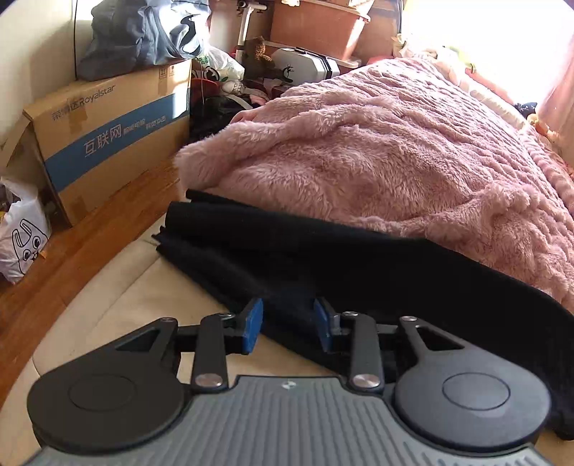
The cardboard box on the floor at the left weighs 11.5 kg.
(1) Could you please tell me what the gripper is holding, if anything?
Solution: The gripper doesn't appear to be holding anything.
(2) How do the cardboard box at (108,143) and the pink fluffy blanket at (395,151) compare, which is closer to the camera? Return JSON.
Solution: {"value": "pink fluffy blanket"}
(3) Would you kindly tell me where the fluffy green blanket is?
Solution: The fluffy blanket is pink rather than green, and it lies behind the dark garment.
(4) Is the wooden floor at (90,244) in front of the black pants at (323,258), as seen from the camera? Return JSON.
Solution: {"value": false}
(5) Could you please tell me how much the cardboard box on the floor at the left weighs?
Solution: It weighs 11.5 kg.
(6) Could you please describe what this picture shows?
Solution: A black two-fingered gripper is above a dark garment laid on a pale surface, with a fluffy pink blanket behind it and boxes and bags on a wooden floor nearby.
